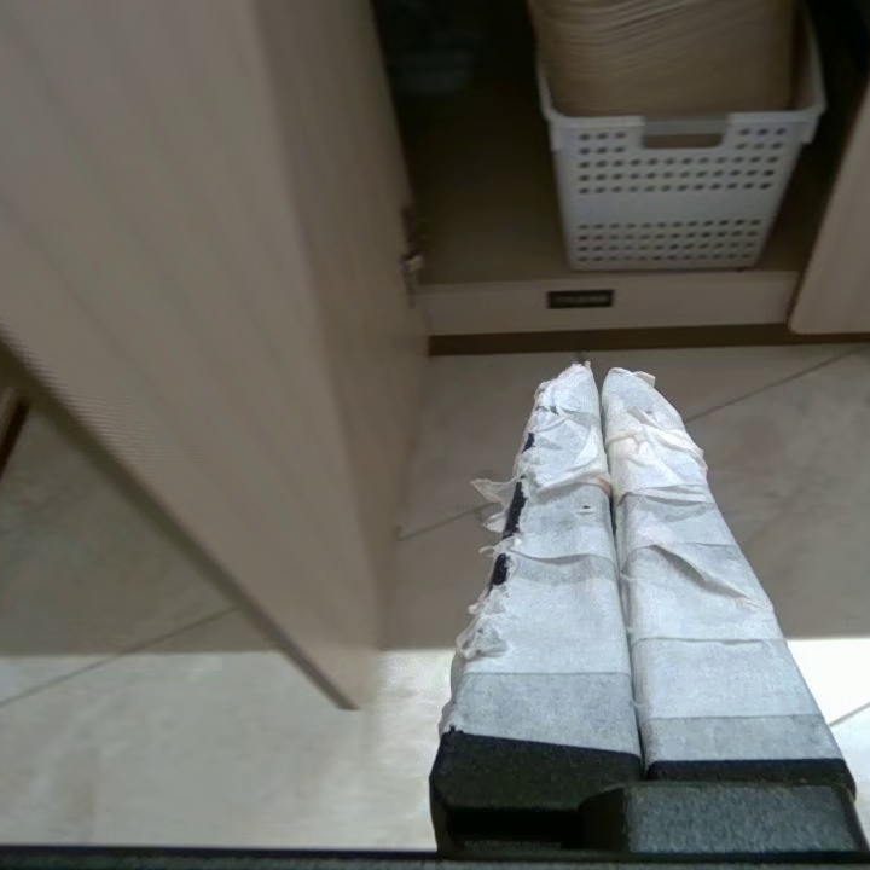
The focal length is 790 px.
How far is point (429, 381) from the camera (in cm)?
91.9
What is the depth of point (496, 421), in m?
0.89
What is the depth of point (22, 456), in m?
0.89
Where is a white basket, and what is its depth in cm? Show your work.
Position in the image: (668, 207)
Endpoints: (557, 176), (814, 133)
Span in the image = sqrt((814 - 557)**2 + (176 - 133)**2) = 261 px
Physical span ~ 24.5 cm
Depth = focal length * physical span / span in the image = 790 * 24.5 / 261 = 74.2 cm
